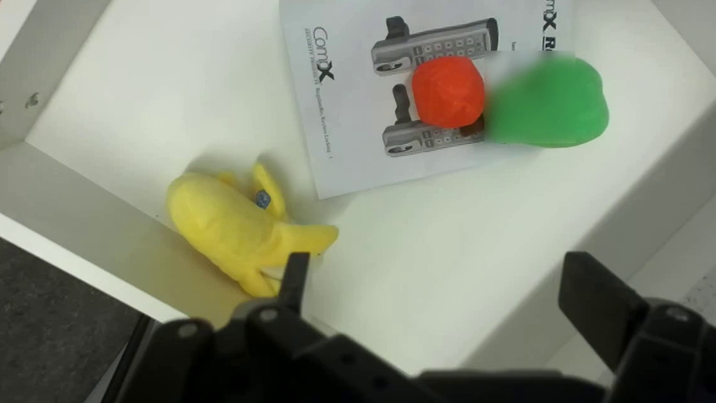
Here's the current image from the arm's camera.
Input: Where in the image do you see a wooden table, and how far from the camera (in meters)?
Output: Not in frame.
Input: how far apart the spot at pixel column 171, row 352 and the flat paper leaflet @ column 355, row 106
Round it.
Output: Roughly 0.28m.
